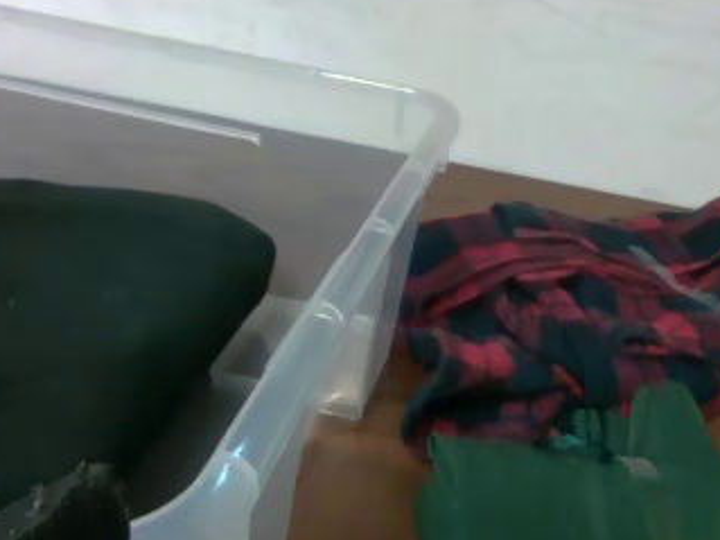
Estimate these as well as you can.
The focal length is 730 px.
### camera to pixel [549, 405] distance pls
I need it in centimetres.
32.7

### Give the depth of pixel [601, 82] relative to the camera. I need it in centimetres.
55.5

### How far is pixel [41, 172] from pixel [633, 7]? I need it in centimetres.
41.1

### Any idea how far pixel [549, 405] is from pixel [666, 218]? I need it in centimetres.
21.0

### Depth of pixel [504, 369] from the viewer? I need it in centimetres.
33.0

